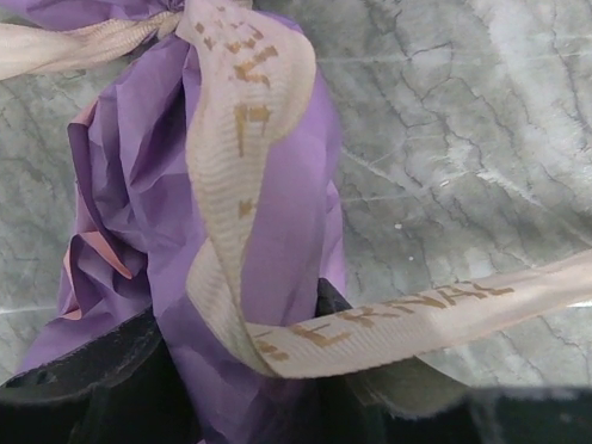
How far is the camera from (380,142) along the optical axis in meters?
0.155

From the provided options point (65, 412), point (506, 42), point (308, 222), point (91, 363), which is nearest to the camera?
point (65, 412)

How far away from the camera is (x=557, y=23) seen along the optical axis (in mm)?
145

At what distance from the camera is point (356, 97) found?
0.507ft

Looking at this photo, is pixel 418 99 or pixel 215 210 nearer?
pixel 215 210

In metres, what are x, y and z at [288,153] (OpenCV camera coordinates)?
(-0.002, -0.013, 0.102)

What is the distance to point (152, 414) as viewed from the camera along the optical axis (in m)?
0.088

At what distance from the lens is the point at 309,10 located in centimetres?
15.4

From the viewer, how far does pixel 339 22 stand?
15.3 centimetres

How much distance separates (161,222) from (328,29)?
83 mm

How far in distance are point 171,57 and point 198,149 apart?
45mm

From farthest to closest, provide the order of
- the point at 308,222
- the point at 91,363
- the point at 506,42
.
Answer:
the point at 506,42, the point at 308,222, the point at 91,363

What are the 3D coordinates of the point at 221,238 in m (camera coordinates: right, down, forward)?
(-0.013, 0.003, 0.086)

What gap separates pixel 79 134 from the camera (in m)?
0.145

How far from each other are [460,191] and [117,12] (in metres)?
0.111

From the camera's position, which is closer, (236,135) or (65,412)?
(65,412)

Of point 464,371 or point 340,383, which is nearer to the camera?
point 340,383

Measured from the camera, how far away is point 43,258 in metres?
0.175

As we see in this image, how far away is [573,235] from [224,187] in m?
0.111

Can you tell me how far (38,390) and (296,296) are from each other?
0.049 metres

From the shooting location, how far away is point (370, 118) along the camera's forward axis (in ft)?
0.507

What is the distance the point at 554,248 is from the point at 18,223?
0.566 ft

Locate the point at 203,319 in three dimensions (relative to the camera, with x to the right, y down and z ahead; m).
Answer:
(-0.017, 0.017, 0.091)
